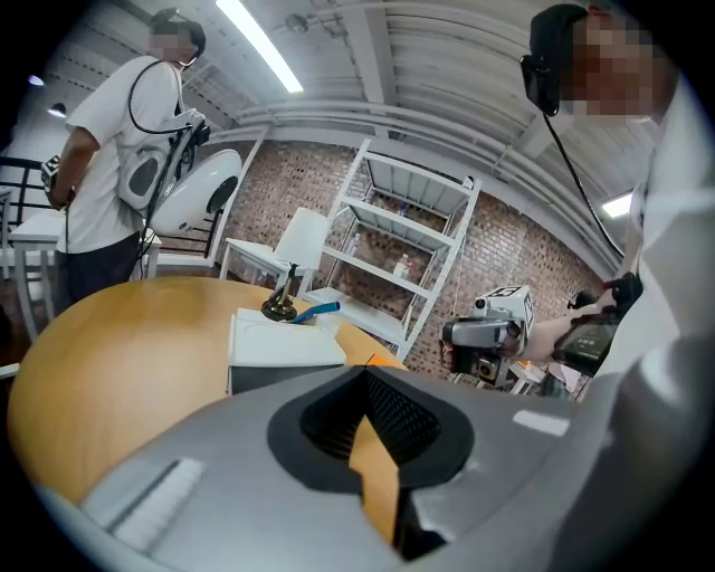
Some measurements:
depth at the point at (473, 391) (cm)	6.4
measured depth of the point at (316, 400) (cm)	6.4
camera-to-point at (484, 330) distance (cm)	17.0
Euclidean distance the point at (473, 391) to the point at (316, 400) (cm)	7.3
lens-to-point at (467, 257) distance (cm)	157.0
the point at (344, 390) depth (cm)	8.4
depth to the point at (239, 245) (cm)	131.7
